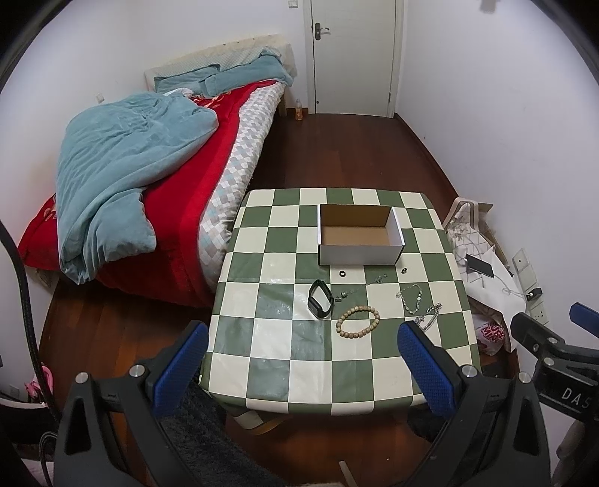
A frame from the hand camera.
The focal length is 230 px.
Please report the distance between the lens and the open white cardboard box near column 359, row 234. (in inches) 22.0 inches.
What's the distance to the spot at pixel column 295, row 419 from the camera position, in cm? 67.2 centimetres.
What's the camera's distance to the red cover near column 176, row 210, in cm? 57.0 centimetres.
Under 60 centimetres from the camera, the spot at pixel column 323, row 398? Yes.
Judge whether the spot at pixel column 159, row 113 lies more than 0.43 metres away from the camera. Yes.
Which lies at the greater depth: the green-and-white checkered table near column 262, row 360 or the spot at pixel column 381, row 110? The spot at pixel column 381, row 110.
